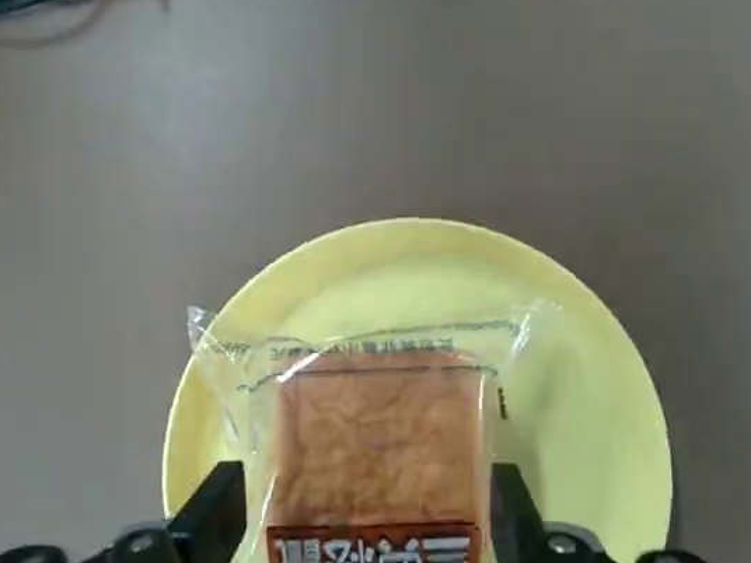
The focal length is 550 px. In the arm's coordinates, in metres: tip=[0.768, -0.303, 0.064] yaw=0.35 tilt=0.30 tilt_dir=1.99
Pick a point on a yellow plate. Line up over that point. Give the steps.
Yellow plate: pixel (587, 443)
Spot straight below the gripper: (371, 478)
Error right in the image ≈ 0.079 m
Error up in the image ≈ 0.006 m
Image right, in the arm's axes = (cos(yaw), sin(yaw)) = (cos(0.35), sin(0.35)) = (0.939, 0.343)
Image up, in the arm's axes = (-sin(yaw), cos(yaw)) = (-0.343, 0.939)
Move = error right × image right + error up × image up = 0.079 × (0.939, 0.343) + 0.006 × (-0.343, 0.939) = (0.072, 0.033) m
New position = tip + move = (0.768, -0.303) + (0.072, 0.033) = (0.840, -0.270) m
Distance to move = √(0.072² + 0.033²) = 0.079 m
Lined up to begin with (within 0.02 m)? 0.079 ≥ 0.02, so no
